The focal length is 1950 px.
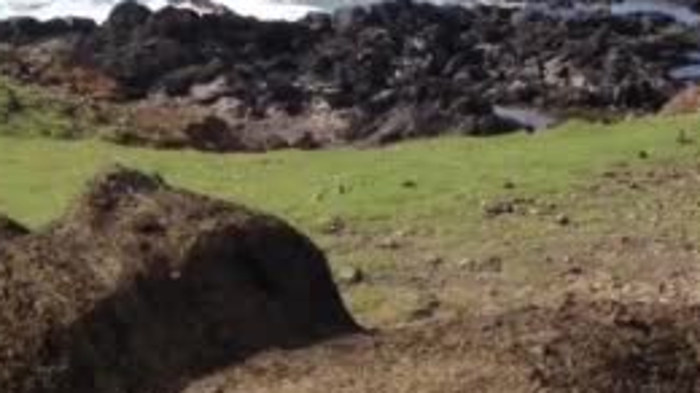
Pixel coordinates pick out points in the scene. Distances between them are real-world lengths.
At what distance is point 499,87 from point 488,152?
9.58m

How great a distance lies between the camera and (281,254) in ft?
25.8

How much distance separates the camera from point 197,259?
7.66 m

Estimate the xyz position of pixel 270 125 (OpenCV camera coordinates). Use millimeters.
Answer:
(-1016, -917, 25429)

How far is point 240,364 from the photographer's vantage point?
723 centimetres

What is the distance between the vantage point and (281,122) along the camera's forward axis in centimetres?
2573

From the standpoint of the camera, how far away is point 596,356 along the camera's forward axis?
6.30 metres

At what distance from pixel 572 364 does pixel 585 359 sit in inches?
2.2

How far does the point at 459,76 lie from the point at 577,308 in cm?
2144

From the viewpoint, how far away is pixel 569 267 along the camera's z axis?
13.6m

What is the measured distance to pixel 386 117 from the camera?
2456 centimetres

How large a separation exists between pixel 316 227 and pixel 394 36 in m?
15.9

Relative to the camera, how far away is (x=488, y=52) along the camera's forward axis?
1168 inches

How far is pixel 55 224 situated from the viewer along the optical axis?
802cm

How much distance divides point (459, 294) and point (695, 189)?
11.1 ft

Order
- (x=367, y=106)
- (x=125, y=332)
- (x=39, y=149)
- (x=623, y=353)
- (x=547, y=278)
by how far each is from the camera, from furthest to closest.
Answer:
(x=367, y=106), (x=39, y=149), (x=547, y=278), (x=125, y=332), (x=623, y=353)

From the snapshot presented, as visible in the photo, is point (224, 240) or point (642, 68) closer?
point (224, 240)

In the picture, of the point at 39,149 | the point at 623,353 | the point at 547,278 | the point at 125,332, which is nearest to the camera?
the point at 623,353

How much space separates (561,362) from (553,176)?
10.1 meters

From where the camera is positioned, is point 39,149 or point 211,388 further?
point 39,149

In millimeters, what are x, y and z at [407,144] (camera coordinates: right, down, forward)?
(583, -528, 19714)

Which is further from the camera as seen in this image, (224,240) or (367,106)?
(367,106)

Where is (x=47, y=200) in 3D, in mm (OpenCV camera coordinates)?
(-2320, 35, 15308)
